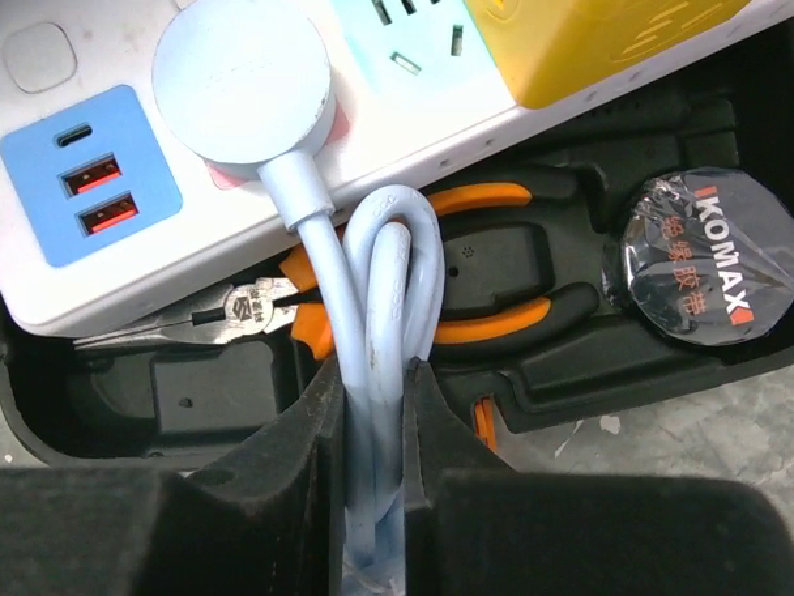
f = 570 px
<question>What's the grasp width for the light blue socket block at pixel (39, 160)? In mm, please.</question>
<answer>approx. 35 mm</answer>
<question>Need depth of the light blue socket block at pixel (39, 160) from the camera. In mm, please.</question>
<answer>approx. 129 mm</answer>
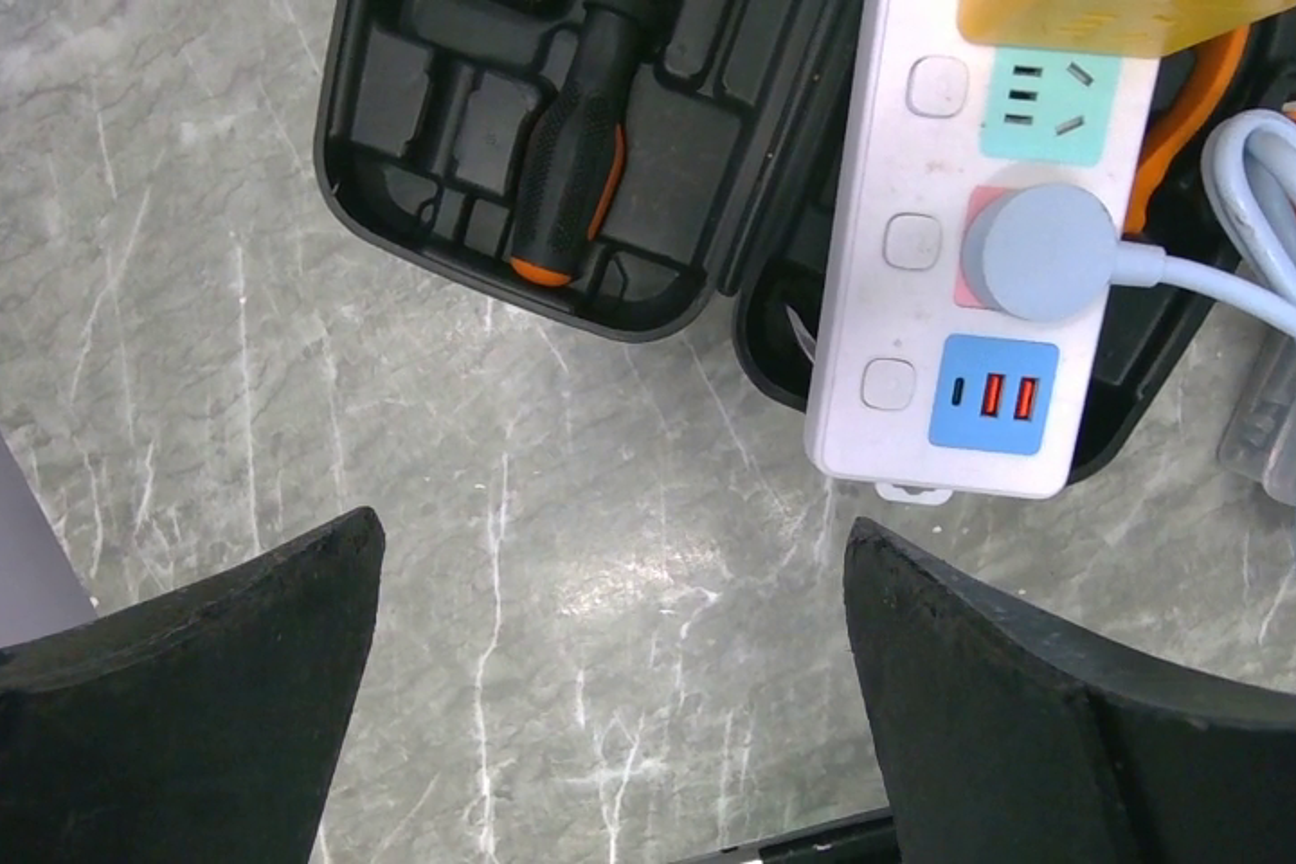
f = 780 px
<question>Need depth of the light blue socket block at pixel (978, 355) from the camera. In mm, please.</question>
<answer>approx. 228 mm</answer>
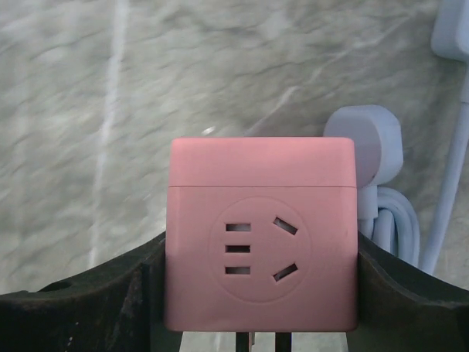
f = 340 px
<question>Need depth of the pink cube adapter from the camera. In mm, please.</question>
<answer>approx. 97 mm</answer>
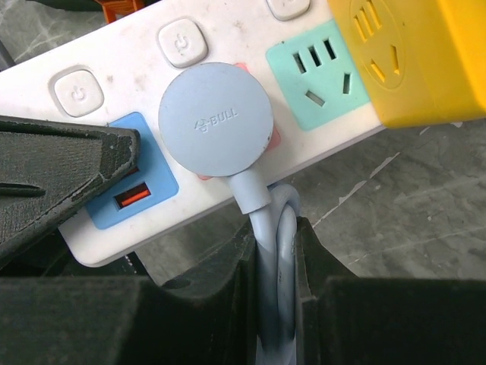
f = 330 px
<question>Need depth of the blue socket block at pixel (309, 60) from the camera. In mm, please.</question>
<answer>approx. 121 mm</answer>
